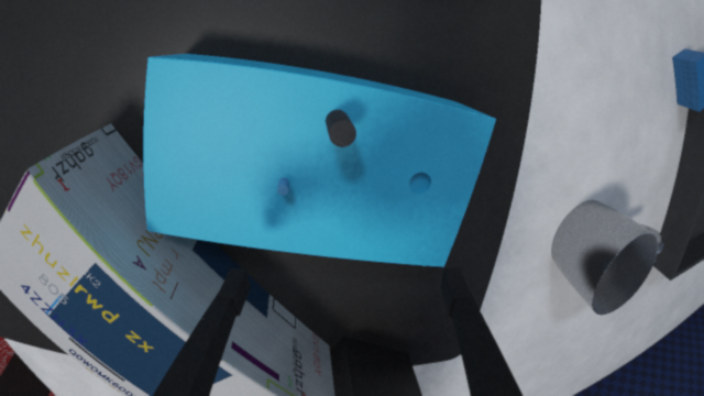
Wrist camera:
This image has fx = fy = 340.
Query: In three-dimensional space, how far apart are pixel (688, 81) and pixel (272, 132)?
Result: 36.7 centimetres
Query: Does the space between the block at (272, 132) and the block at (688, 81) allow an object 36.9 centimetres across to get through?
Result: No
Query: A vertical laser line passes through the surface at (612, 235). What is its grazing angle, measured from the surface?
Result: 1 degree
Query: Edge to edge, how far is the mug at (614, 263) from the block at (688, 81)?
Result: 12.7 centimetres
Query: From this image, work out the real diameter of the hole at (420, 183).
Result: 1.1 centimetres
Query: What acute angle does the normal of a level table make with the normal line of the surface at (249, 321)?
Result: 90 degrees
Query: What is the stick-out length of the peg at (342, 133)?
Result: 2.4 centimetres
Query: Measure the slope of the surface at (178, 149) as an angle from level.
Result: 0 degrees
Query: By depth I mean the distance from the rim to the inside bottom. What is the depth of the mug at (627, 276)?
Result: 6.4 centimetres
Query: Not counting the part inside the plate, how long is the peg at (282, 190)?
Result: 0.9 centimetres
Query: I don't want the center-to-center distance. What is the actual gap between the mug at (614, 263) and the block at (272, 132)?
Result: 13.0 centimetres
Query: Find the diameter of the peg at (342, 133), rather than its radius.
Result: 1.1 centimetres
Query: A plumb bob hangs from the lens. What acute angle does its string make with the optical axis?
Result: 26 degrees
